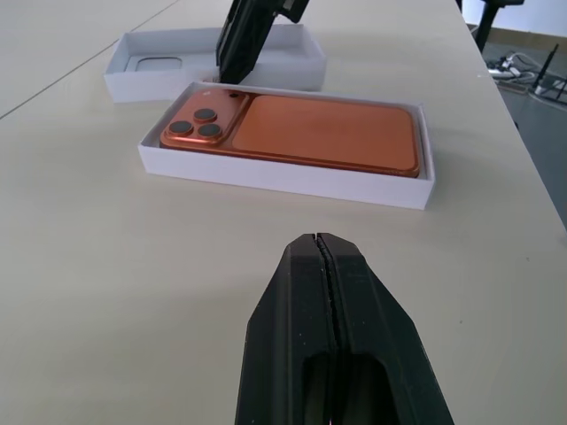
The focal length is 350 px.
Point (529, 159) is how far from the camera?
24.1 cm
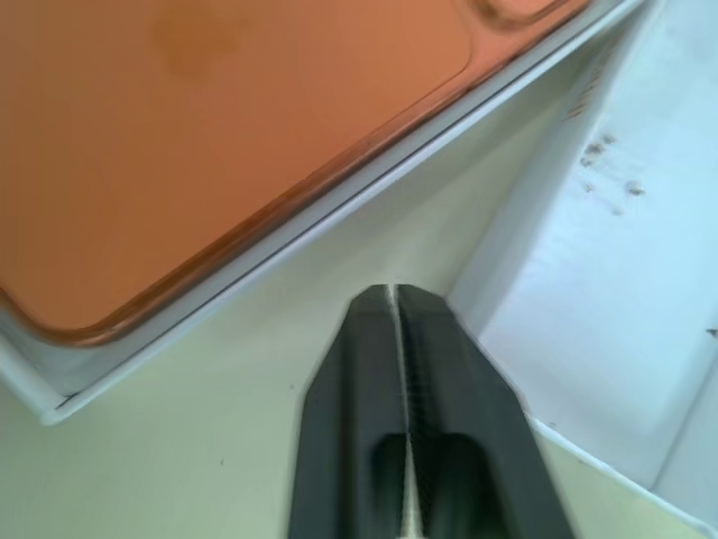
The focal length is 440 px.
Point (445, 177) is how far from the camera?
12.9 cm
